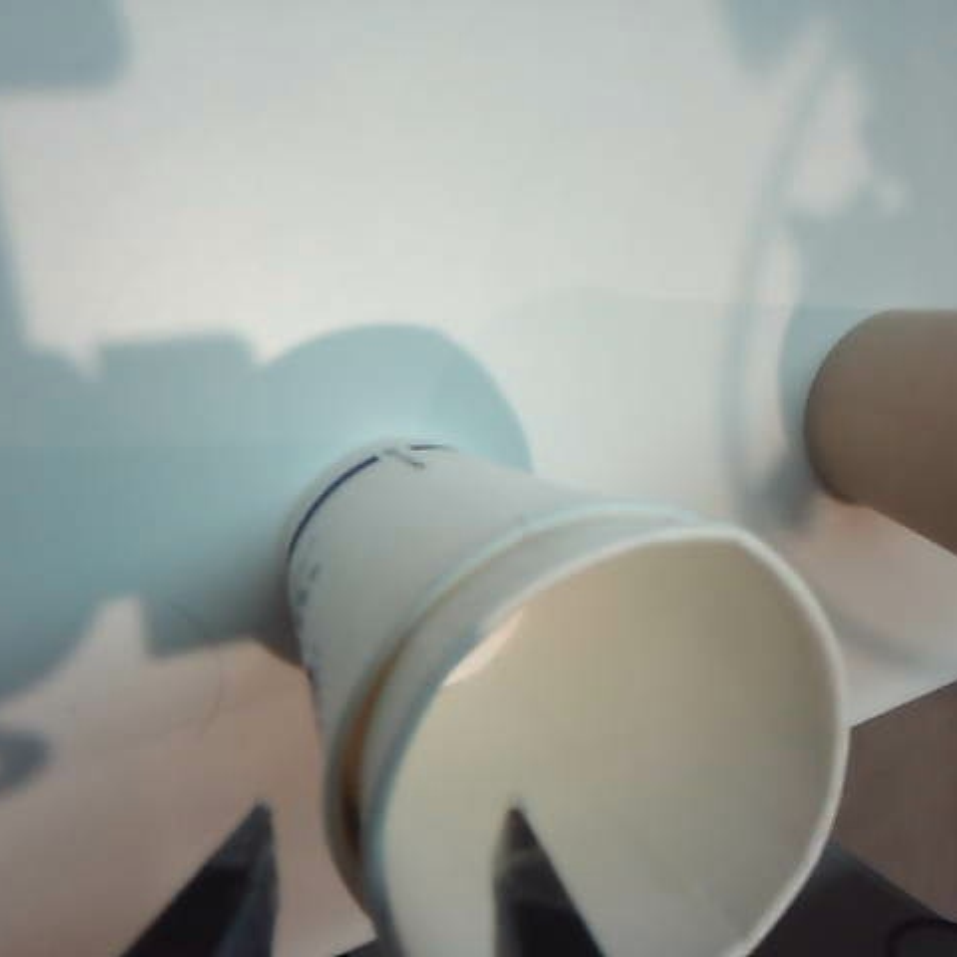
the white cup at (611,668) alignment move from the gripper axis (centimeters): 3 to the right, 4 down
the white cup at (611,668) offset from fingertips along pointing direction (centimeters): 7
